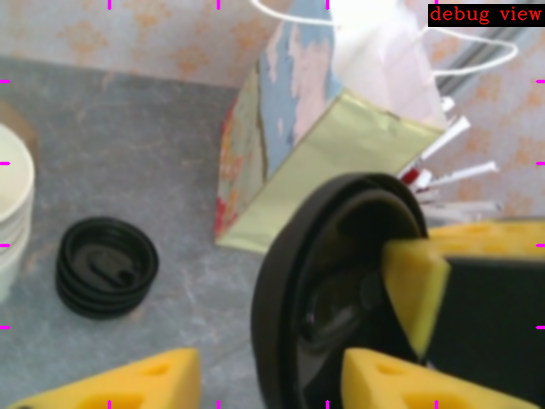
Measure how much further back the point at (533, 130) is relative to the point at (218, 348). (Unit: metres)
0.235

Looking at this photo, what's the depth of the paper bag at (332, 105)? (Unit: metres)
0.305

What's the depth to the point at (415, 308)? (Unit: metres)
0.128

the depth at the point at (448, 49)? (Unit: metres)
0.721

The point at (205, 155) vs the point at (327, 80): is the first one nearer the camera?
no

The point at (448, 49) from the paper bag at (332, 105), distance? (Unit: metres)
0.533

